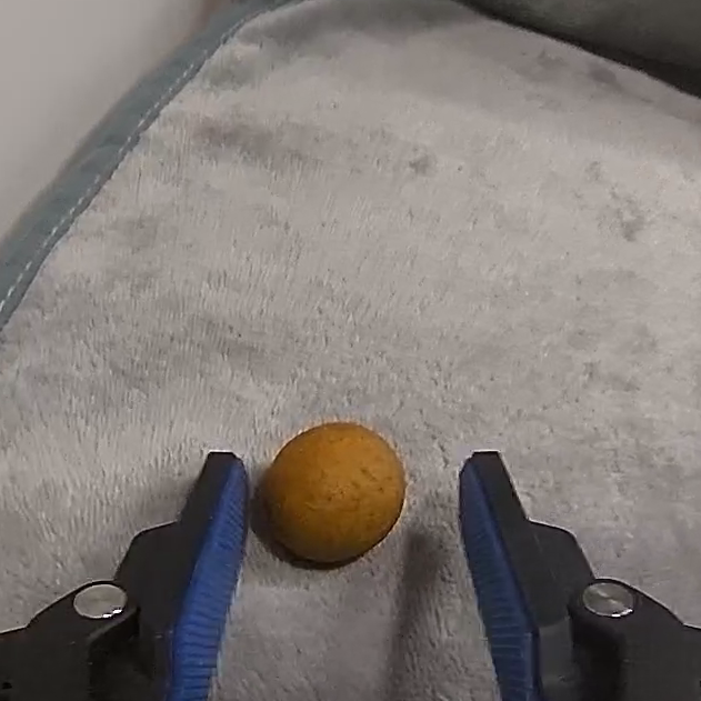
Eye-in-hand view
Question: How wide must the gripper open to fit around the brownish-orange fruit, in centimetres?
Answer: About 2.4 centimetres.

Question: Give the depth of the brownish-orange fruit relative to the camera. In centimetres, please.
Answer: The brownish-orange fruit sits about 11.3 centimetres away.

